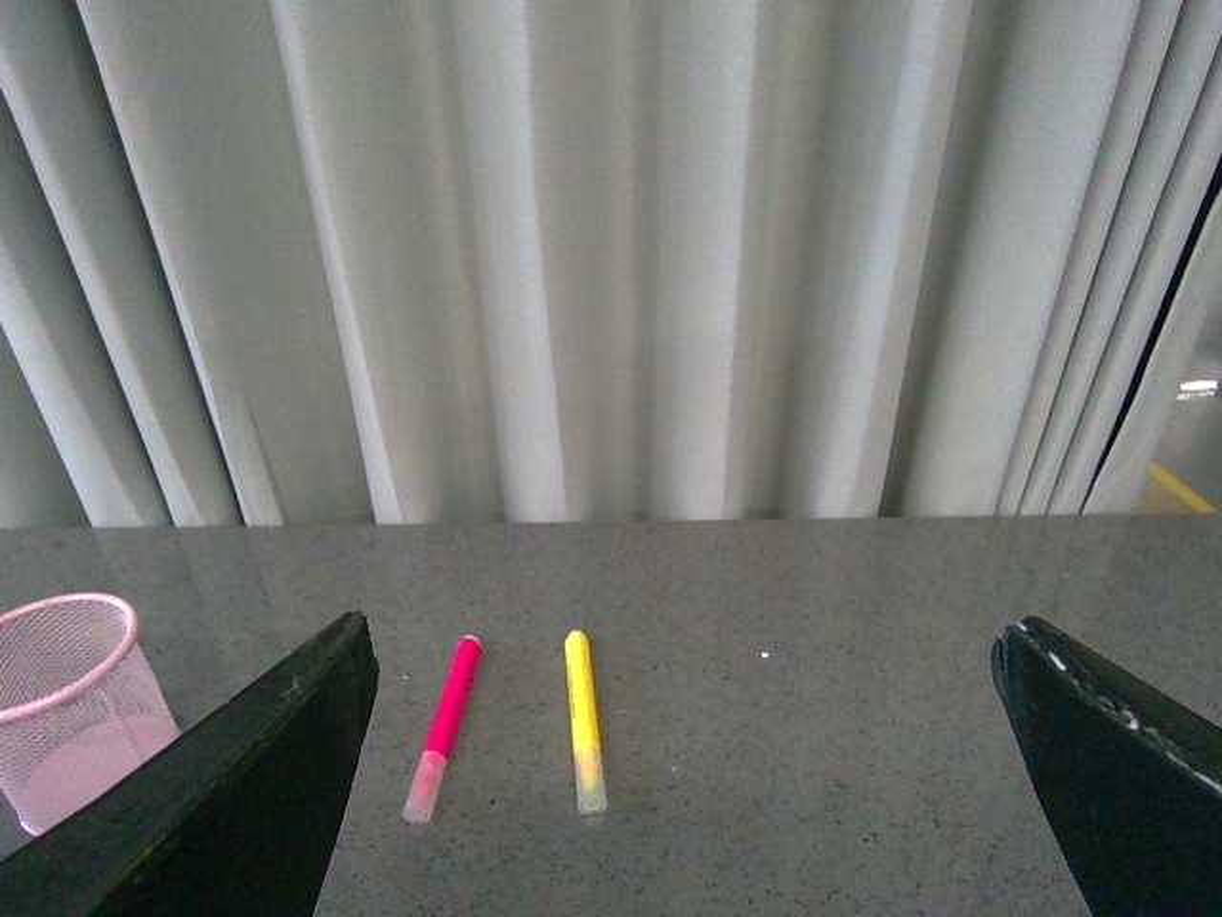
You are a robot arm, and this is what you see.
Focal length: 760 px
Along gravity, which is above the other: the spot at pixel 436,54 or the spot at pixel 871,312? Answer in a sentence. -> It's the spot at pixel 436,54.
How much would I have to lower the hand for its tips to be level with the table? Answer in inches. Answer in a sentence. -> I'd estimate 11.3 inches.
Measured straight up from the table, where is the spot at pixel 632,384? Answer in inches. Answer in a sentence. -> It's 4.1 inches up.
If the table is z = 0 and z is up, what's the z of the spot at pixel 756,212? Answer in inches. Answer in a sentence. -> It's 10.3 inches up.
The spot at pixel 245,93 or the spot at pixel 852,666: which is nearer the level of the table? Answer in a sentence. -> The spot at pixel 852,666 is lower.
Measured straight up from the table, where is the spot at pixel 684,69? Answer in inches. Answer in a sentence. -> It's 13.8 inches up.
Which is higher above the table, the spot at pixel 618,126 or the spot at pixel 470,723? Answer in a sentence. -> The spot at pixel 618,126 is higher.
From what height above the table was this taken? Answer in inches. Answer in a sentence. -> The camera is at 13.9 inches.
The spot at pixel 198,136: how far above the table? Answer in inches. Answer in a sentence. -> Its height is 12.5 inches.
